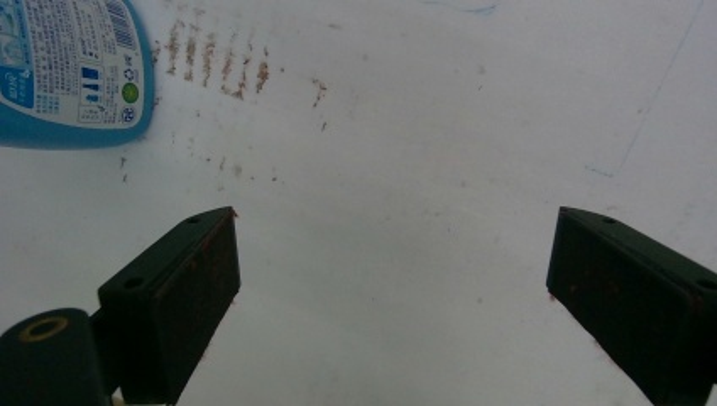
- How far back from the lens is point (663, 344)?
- 62 mm.
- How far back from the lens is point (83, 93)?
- 164 mm.
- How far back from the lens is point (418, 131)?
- 188 mm.
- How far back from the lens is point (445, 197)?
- 191 mm.
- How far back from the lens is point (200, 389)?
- 240 mm.
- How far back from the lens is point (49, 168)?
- 228 mm.
